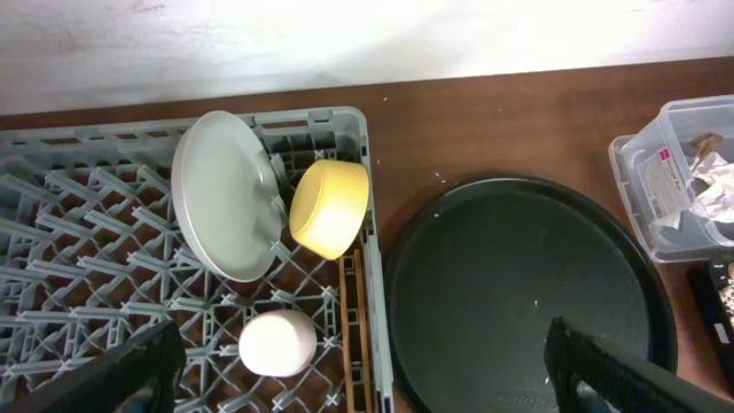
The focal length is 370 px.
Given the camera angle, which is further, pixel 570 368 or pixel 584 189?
pixel 584 189

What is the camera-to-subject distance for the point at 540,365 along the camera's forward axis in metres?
0.452

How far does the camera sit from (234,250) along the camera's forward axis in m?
0.408

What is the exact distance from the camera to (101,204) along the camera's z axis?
506 mm

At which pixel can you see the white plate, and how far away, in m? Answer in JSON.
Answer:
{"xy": [218, 196], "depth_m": 0.406}

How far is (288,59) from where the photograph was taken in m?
0.527

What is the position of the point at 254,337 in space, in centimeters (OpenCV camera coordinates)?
(-11.0, 12.6, 36.0)

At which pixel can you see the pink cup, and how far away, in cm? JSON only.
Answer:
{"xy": [278, 343], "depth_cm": 35.9}

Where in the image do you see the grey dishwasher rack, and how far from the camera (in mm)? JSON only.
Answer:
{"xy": [69, 196], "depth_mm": 515}

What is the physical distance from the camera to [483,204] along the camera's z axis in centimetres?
52.0

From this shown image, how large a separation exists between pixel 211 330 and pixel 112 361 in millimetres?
425

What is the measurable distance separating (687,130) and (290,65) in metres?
0.569

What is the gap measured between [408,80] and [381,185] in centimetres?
18.7

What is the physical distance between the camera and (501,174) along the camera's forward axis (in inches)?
20.64

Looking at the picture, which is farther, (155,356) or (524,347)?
(524,347)

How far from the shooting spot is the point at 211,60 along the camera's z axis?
51.2 centimetres

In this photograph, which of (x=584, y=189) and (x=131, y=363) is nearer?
(x=131, y=363)

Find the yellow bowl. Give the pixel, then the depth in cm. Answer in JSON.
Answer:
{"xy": [330, 207], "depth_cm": 39.1}

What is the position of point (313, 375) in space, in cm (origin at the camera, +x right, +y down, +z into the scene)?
(-6.5, 20.2, 44.5)

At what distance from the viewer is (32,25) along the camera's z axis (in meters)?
0.435

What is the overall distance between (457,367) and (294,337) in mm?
212
